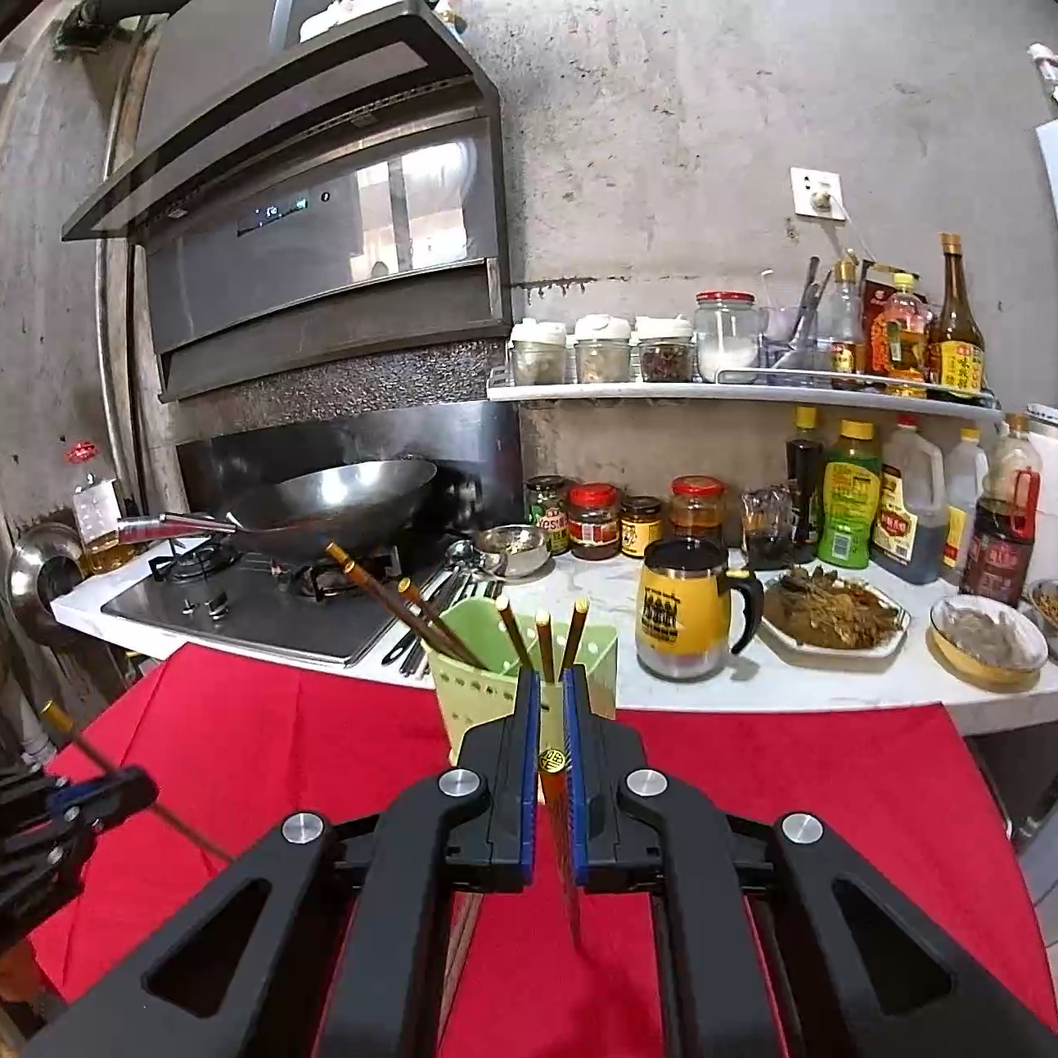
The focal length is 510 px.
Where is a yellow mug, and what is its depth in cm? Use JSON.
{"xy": [686, 585], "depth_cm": 47.4}
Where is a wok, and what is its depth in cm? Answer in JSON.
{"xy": [290, 504], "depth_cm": 83.2}
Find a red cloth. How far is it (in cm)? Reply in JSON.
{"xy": [240, 740], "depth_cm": 44.0}
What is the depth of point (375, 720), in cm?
48.0
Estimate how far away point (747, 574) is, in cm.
45.9
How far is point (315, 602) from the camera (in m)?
0.72
